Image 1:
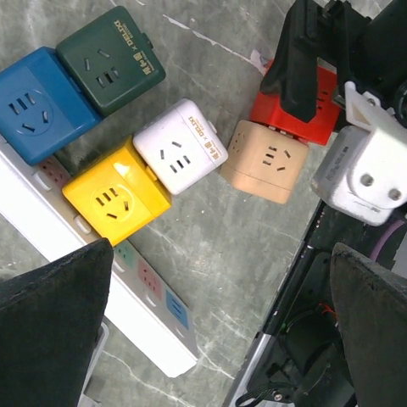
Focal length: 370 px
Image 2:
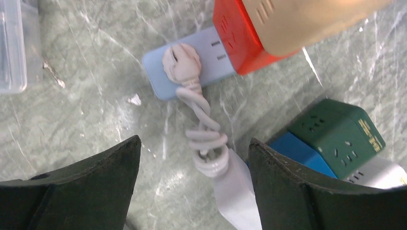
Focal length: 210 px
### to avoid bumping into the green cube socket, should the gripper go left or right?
left

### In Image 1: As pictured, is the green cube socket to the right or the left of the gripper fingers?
left

